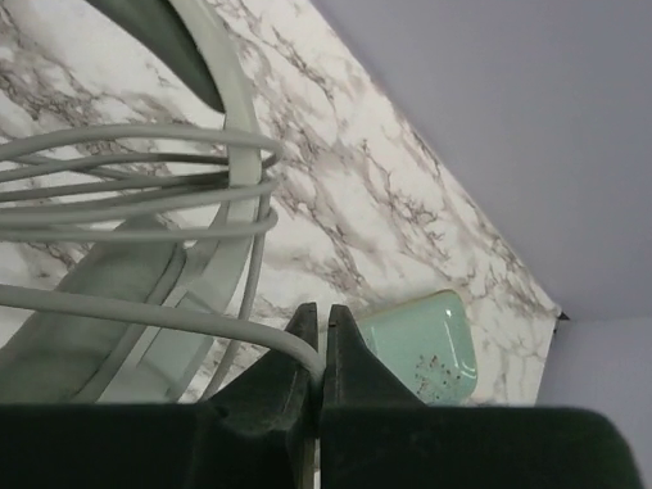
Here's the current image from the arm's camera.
**Question:** distance from camera to point x=561, y=144, in cm?
**Answer:** It's about 58.7 centimeters away.

**Question:** depth check: point x=489, y=325 vs point x=546, y=128, which is farther
**Answer:** The more distant is point x=489, y=325.

**Question:** Estimate how far from the lens point x=422, y=100 is. Use cm.
**Answer:** Looks like 63.1 centimeters.

**Question:** Work out how far point x=411, y=81 is from the camera's viewpoint. Use cm.
**Answer:** Roughly 61.7 centimeters from the viewpoint.

**Question:** How much distance separates the camera from point x=326, y=105, in cm?
**Answer:** About 57.6 centimeters from the camera.

**Question:** What's the spatial distance between point x=561, y=144 and point x=546, y=128, in cm?
**Answer:** Somewhere around 2.8 centimeters.

**Question:** Quick check: how far is point x=329, y=5 from point x=326, y=105, in cm?
**Answer:** roughly 12.4 centimeters

